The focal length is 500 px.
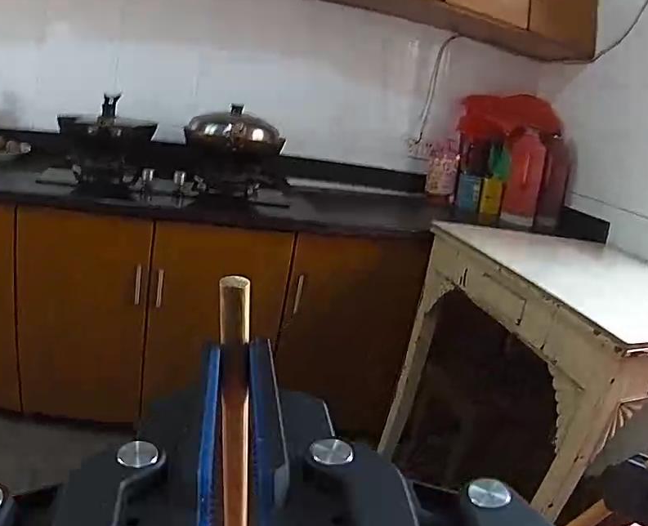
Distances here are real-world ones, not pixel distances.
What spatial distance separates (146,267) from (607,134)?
5.558 feet

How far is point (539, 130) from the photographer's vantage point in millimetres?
1798

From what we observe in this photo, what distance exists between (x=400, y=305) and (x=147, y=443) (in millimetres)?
1466

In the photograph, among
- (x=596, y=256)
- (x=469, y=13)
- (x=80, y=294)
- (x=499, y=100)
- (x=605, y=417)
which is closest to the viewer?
(x=605, y=417)

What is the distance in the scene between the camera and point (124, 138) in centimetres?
131.4

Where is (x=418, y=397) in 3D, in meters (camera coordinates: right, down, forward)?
(0.286, 0.393, 1.435)

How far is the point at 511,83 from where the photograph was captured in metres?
2.030

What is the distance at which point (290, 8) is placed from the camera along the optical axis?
1678 mm

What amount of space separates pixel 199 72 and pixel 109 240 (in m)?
0.777

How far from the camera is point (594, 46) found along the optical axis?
5.524 feet

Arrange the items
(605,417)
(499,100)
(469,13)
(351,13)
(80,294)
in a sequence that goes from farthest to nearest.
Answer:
(499,100) > (351,13) > (469,13) > (80,294) > (605,417)

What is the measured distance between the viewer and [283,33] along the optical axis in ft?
5.583

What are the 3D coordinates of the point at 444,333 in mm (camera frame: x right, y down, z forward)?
(366, 212, 1477)

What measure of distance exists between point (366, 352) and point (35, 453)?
1.040 m

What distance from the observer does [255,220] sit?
51.46 inches

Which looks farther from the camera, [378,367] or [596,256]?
[378,367]

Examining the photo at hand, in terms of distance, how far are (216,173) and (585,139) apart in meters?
1.441

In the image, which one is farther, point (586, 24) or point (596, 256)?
point (586, 24)

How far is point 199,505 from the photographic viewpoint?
2.77 inches

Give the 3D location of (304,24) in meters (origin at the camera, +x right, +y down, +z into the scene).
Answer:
(-0.049, -0.871, 1.712)

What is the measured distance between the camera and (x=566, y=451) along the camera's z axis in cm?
81.0

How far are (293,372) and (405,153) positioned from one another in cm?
99.6

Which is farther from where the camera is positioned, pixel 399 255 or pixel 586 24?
pixel 586 24
